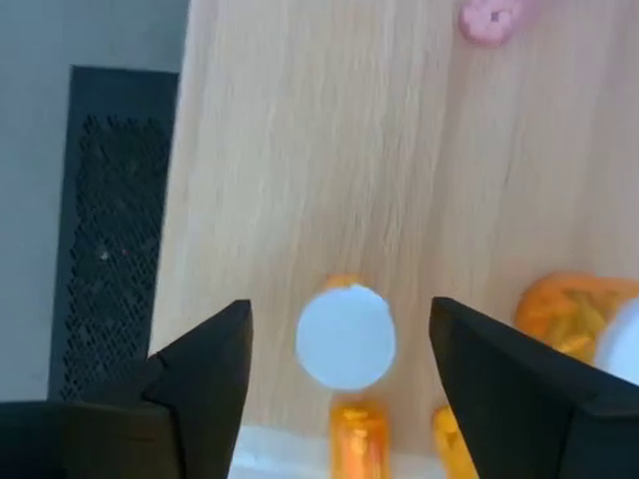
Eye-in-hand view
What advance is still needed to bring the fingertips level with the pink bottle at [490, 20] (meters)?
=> Close to 0.081 m.
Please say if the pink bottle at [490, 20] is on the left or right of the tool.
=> That's right.
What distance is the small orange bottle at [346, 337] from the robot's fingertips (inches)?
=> It measures 0.2 in.
